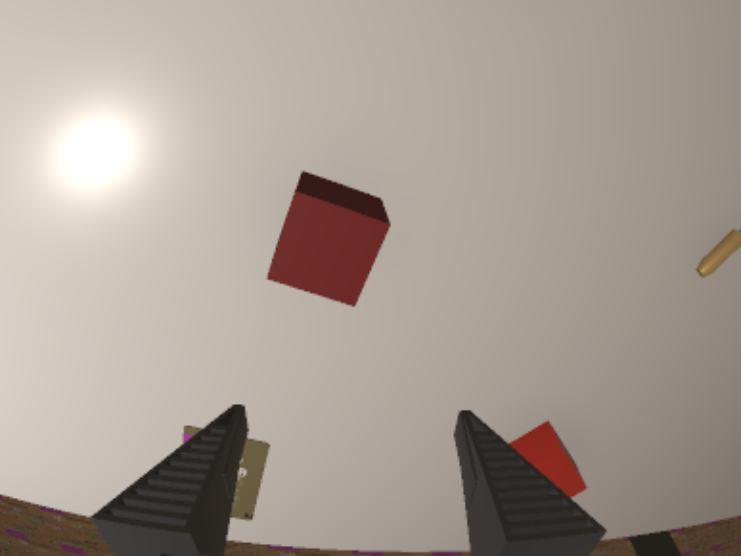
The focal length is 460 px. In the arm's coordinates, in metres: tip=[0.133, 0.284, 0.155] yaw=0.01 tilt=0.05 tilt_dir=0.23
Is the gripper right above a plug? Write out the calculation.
Plug: pixel (724, 250)
Spot straight below the gripper: (346, 314)
Error right in the image ≈ 0.217 m
Error up in the image ≈ 0.050 m
Image right, in the arm's axes = (cos(yaw), sin(yaw)) = (cos(0.01), sin(0.01)) = (1.000, 0.010)
Image up, in the arm's axes = (-sin(yaw), cos(yaw)) = (-0.010, 1.000)
Move = error right × image right + error up × image up = 0.217 × (1.000, 0.010) + 0.050 × (-0.010, 1.000) = (0.216, 0.052) m
New position = tip + move = (0.133, 0.284) + (0.216, 0.052) = (0.349, 0.336) m
Length of the move = √(0.216² + 0.052²) = 0.222 m
Lined up (within 0.02 m)? 0.222 ≥ 0.02, so no
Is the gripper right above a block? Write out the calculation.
Block: pixel (330, 240)
Spot straight below the gripper: (346, 314)
Error right in the image ≈ -0.007 m
Error up in the image ≈ 0.052 m
Image right, in the arm's axes = (cos(yaw), sin(yaw)) = (cos(0.01), sin(0.01)) = (1.000, 0.010)
Image up, in the arm's axes = (-sin(yaw), cos(yaw)) = (-0.010, 1.000)
Move = error right × image right + error up × image up = -0.007 × (1.000, 0.010) + 0.052 × (-0.010, 1.000) = (-0.008, 0.052) m
New position = tip + move = (0.133, 0.284) + (-0.008, 0.052) = (0.125, 0.336) m
Length of the move = √((-0.008)² + 0.052²) = 0.053 m
Lined up (within 0.02 m)? 0.053 ≥ 0.02, so no
